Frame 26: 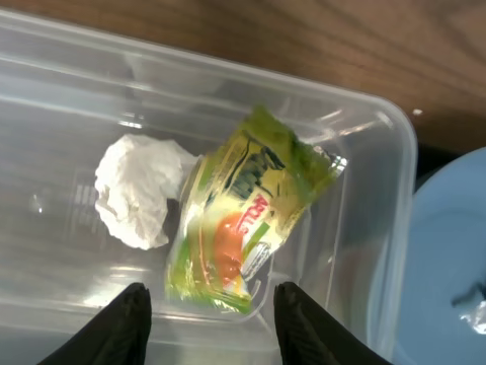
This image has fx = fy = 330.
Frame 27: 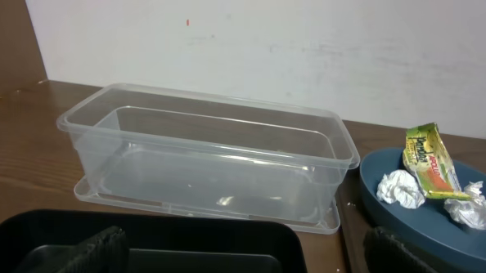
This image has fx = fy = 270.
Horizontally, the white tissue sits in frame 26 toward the left.
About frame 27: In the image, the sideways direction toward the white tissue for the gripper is right.
